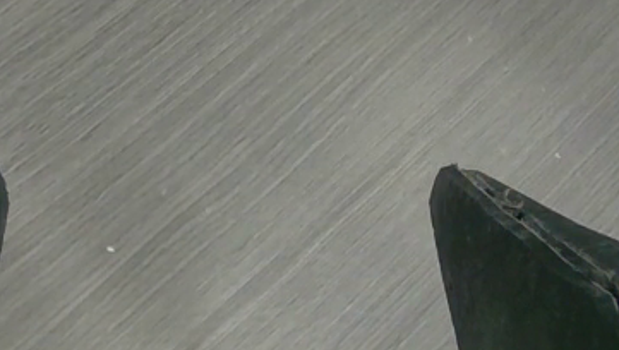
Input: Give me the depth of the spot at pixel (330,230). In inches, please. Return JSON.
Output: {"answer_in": 14.9}
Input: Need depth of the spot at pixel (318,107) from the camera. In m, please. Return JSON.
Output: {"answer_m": 0.383}
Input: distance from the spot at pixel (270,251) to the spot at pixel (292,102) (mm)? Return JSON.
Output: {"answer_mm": 76}
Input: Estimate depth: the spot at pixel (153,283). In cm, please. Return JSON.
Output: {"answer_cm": 35.4}
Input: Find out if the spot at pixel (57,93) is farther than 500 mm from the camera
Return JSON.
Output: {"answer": false}
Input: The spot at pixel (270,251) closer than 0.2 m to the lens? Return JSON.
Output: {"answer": false}
